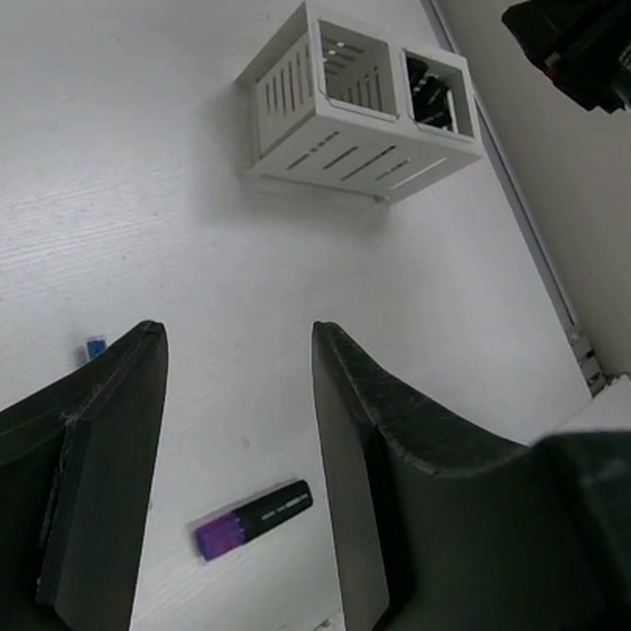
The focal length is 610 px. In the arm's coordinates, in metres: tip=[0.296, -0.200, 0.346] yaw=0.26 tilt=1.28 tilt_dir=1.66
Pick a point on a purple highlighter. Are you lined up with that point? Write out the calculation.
Purple highlighter: pixel (265, 513)
Where the gripper would land if it went straight down: (20, 433)
Error right in the picture ≈ 0.190 m
Error up in the picture ≈ -0.056 m
Picture right, in the arm's axes = (cos(yaw), sin(yaw)) = (cos(0.26), sin(0.26)) = (0.966, 0.257)
Picture up, in the arm's axes = (-sin(yaw), cos(yaw)) = (-0.257, 0.966)
Move = error right × picture right + error up × picture up = 0.190 × (0.966, 0.257) + (-0.056) × (-0.257, 0.966) = (0.198, -0.005) m
Target = tip + move = (0.296, -0.200) + (0.198, -0.005) = (0.494, -0.205) m
Distance to move = √(0.198² + (-0.005)²) = 0.198 m
Lined up (within 0.02 m)? 0.198 ≥ 0.02, so no
